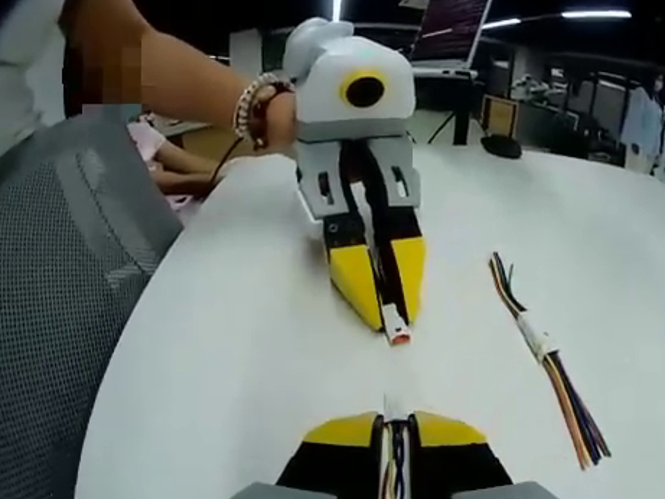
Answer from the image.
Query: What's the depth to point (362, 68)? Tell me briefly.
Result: Point (362, 68) appears at a camera distance of 15.2 centimetres.
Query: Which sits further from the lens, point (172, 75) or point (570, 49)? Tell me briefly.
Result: Comparing point (570, 49) with point (172, 75), the object at greater depth is point (570, 49).
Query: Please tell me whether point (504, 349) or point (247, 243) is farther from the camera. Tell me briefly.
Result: For point (504, 349) versus point (247, 243), the deeper object is point (247, 243).
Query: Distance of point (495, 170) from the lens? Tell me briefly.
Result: Seen from the camera, point (495, 170) lies at a depth of 40.6 centimetres.
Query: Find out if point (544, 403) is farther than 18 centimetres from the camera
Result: no
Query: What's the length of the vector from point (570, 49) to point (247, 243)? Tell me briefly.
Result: In the real scene, point (570, 49) and point (247, 243) are separated by 598.8 centimetres, point to point.
